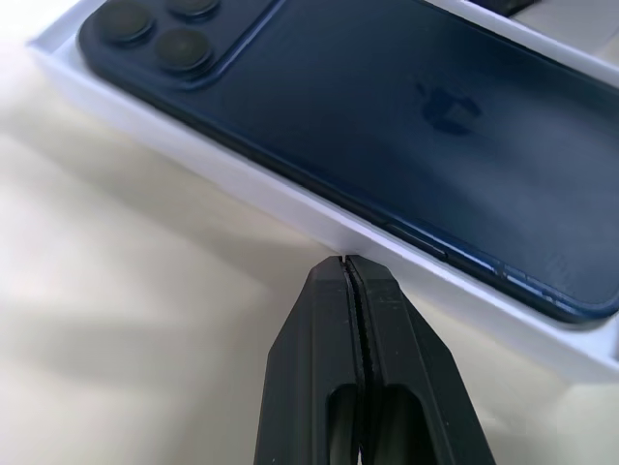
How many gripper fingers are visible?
Two fingers
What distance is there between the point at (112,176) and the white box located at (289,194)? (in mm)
The Euclidean distance from the point at (112,176) to the white box located at (289,194) measures 55 mm.
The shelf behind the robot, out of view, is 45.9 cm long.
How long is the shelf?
The shelf is 45.9 cm long.
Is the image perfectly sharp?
No, the image is somewhat blurry, especially toward the edges.
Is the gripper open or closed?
The gripper is closed, with its fingers together.
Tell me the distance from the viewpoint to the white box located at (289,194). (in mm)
Measured from the camera, the white box located at (289,194) is 91 mm away.
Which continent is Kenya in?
Kenya is in Africa.
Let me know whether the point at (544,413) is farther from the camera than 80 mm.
Yes.
